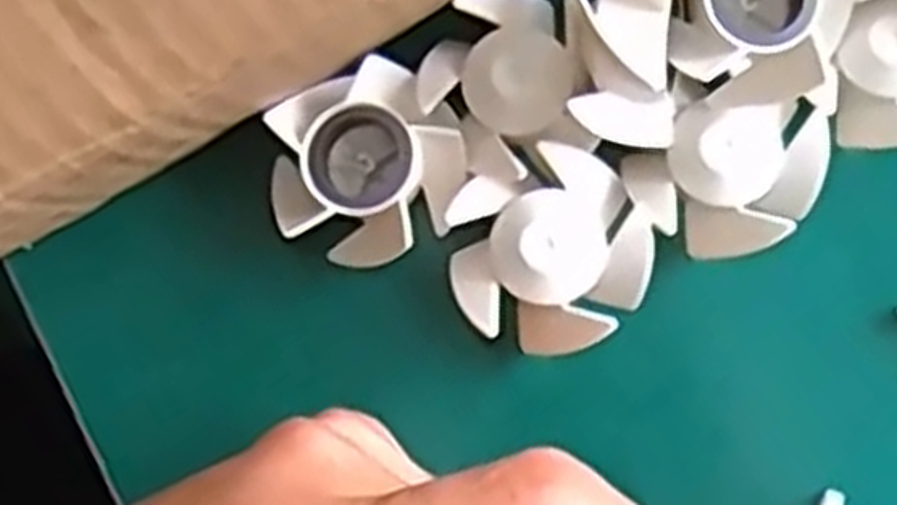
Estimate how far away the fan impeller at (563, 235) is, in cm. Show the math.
Endpoints: (609, 166), (485, 336)
Actual span ~ 4.6 cm
Span in the image = sqrt((609 - 485)**2 + (336 - 166)**2) = 210 px
Focal length ~ 1270 px
Depth = focal length * actual span / span in the image = 1270 * 4.6 / 210 = 27.8 cm
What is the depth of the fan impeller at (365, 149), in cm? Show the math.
Endpoints: (370, 54), (370, 267)
Actual span ~ 4.8 cm
Span in the image = 267 - 54 = 213 px
Depth = focal length * actual span / span in the image = 1270 * 4.8 / 213 = 28.6 cm
